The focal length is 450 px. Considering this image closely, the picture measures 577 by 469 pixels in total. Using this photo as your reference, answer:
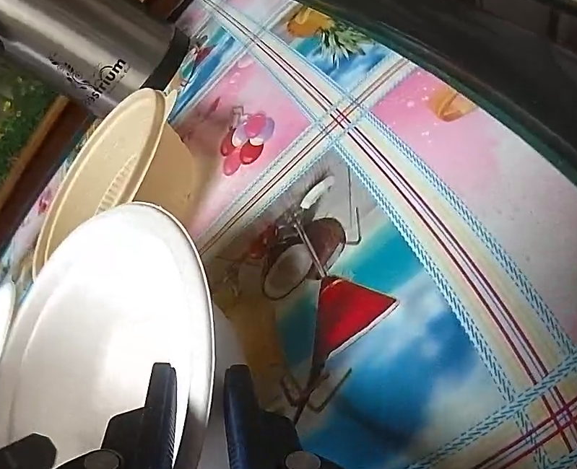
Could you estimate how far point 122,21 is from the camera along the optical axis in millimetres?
352

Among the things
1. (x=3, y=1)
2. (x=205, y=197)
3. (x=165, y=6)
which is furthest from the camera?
(x=165, y=6)

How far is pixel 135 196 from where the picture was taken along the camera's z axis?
208 millimetres

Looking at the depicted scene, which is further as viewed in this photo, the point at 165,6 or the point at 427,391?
the point at 165,6

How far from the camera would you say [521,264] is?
11.2 centimetres

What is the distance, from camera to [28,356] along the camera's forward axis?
0.600 feet

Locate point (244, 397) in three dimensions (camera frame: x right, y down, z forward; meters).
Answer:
(-0.009, 0.038, 0.098)

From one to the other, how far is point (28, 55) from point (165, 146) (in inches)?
9.36

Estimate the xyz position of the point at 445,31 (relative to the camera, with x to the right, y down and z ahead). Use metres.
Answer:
(0.069, -0.084, 0.165)

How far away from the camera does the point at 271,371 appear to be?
15.3 cm

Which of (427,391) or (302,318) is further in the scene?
(302,318)

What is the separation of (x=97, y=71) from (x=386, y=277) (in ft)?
1.117

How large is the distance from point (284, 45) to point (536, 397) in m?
0.243

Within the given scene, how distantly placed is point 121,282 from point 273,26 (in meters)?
0.213

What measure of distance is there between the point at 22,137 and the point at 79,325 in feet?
4.029

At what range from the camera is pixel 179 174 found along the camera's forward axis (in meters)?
0.240

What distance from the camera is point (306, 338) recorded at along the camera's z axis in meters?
0.151

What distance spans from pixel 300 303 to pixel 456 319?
0.060m

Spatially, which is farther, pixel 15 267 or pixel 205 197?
pixel 15 267

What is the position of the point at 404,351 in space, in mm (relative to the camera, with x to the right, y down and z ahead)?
(35, 33, 124)

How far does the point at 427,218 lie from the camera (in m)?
0.141

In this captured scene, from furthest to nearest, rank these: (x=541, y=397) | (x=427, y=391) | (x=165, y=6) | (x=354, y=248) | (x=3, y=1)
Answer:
(x=165, y=6) → (x=3, y=1) → (x=354, y=248) → (x=427, y=391) → (x=541, y=397)

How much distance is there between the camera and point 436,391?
0.366 ft
